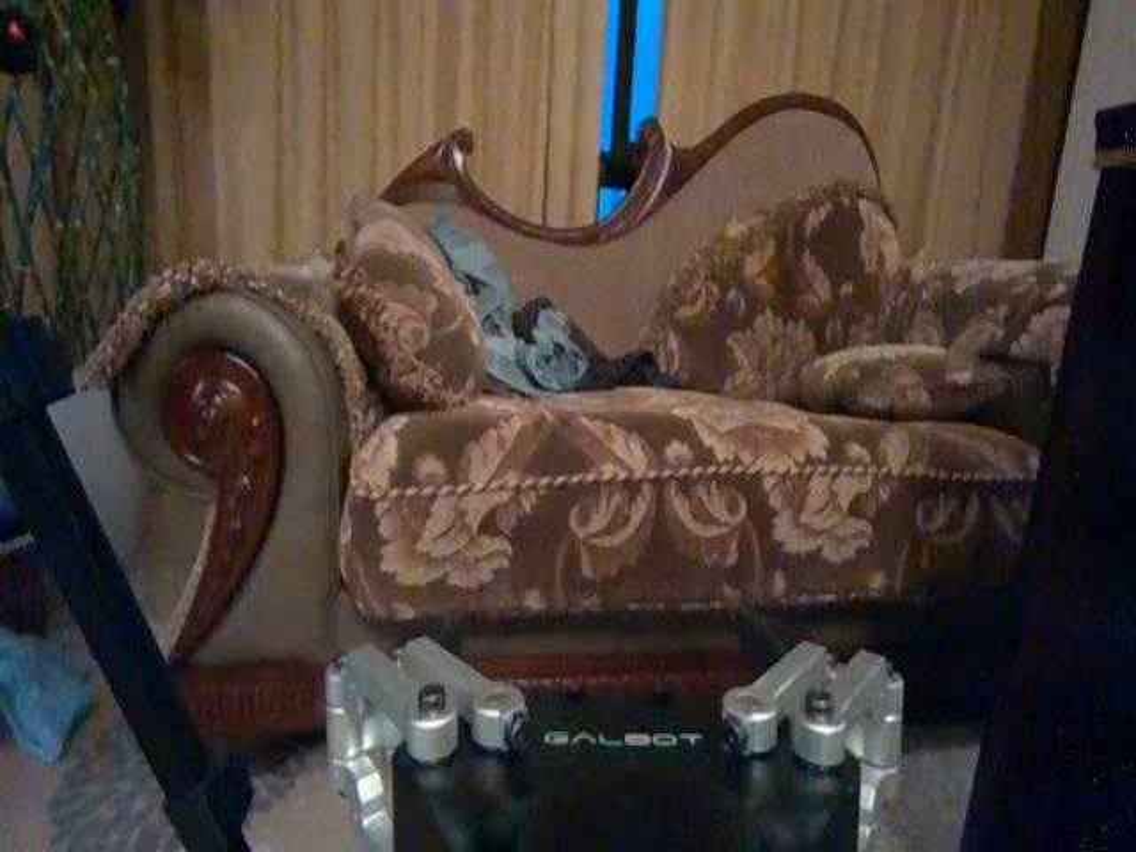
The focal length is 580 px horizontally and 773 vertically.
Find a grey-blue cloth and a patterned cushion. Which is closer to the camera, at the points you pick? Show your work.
Grey-blue cloth: at (45, 693), depth ≈ 95.4 cm
Patterned cushion: at (790, 284), depth ≈ 156.3 cm
Compare the depths: 95.4 < 156.3
Closer to the camera: grey-blue cloth
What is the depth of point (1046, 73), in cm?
265.6
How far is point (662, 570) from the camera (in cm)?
89.3
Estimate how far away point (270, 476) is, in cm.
84.5
